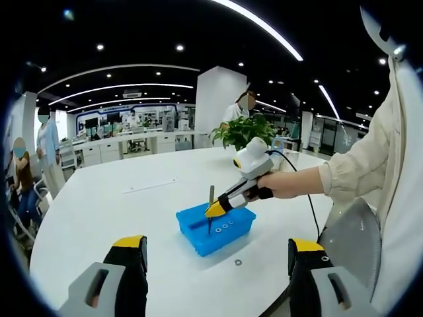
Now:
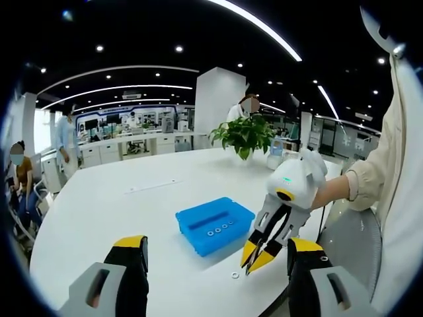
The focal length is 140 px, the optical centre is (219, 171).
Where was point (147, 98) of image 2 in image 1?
[148, 97]
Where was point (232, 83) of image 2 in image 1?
[233, 82]
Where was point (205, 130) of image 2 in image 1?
[206, 129]
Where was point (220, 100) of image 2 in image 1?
[221, 99]
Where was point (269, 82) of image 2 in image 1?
[270, 82]
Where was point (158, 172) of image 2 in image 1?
[159, 171]
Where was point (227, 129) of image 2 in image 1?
[227, 129]
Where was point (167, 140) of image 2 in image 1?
[168, 139]
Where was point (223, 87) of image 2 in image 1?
[223, 86]
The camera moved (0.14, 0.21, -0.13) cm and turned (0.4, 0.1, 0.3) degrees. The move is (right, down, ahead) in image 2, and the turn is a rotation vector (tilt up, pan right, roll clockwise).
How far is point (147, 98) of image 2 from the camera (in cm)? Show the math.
Match in image 1: (148, 97)
Lens distortion: too large to triangulate
Estimated depth ≈ 483.9 cm
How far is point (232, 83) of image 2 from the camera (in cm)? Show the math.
Match in image 1: (233, 82)
Lens distortion: too large to triangulate
Estimated depth ≈ 302.3 cm
